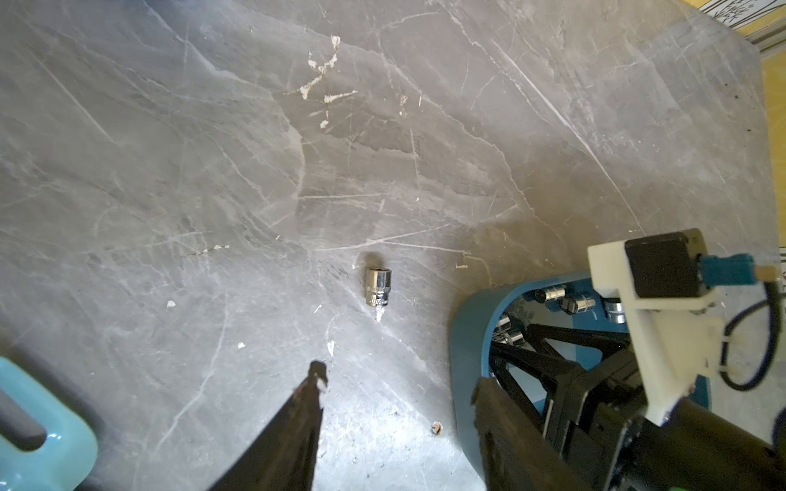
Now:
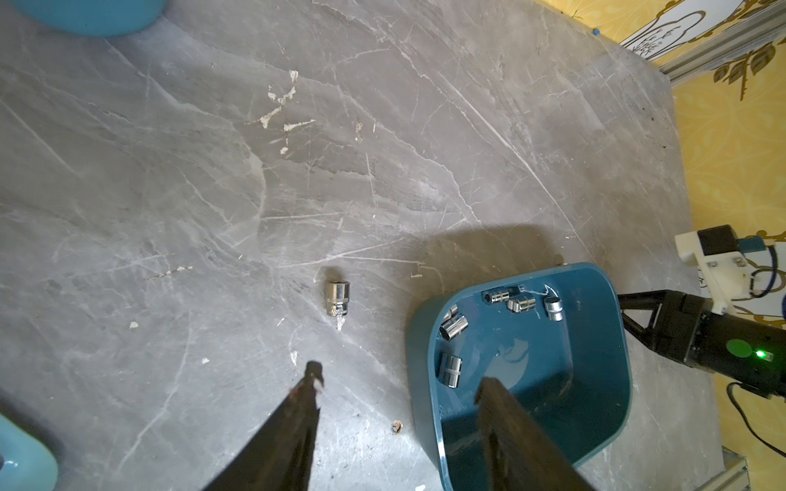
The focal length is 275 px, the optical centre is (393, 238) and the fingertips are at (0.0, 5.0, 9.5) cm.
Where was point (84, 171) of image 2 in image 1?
[123, 141]
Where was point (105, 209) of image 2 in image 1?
[143, 181]
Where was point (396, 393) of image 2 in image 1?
[436, 392]
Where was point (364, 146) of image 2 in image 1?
[409, 121]
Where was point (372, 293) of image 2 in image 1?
[413, 283]
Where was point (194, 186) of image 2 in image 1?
[231, 160]
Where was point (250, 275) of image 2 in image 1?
[287, 257]
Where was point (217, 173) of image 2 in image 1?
[255, 147]
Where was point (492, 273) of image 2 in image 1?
[545, 267]
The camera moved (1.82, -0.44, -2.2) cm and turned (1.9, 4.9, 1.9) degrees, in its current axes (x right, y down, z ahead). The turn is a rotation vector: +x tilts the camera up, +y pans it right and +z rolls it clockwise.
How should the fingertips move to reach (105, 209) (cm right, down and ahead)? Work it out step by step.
Same point in image 1: (143, 181)
Lens distortion: small, but non-square pixels can throw off triangulation
Depth ≈ 18.4 cm
Right of the camera ≈ -19.4 cm
Down from the camera ≈ -1.8 cm
From the fingertips = (right, down, depth) - fingertips = (-19.4, -1.8, 18.4) - (0.0, 5.0, 9.5) = (-19.4, -6.8, 8.9) cm
Between the fingers? no
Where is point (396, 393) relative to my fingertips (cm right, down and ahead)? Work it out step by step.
Same point in image 1: (436, 392)
Lens distortion: small
Without the rotation = (436, 392) rotated by (-1.9, -4.9, -1.9) degrees = (418, 401)
Parallax in x = 418 - 396 = 22 px
Pixels from centre = 418 - 393 = 25 px
Depth = (focal length * move right - pixels from centre * move ahead) / parallax = (275 * 1.82 - 25 * (-2.2)) / 22 = (500.5 - (-55)) / 22 = 555.5 / 22 = 25.2 cm
Right of the camera ≈ 0.2 cm
Down from the camera ≈ 13.3 cm
From the fingertips = (right, down, depth) - fingertips = (0.2, 13.3, 25.2) - (0.0, 5.0, 9.5) = (0.2, 8.3, 15.7) cm
Between the fingers? no
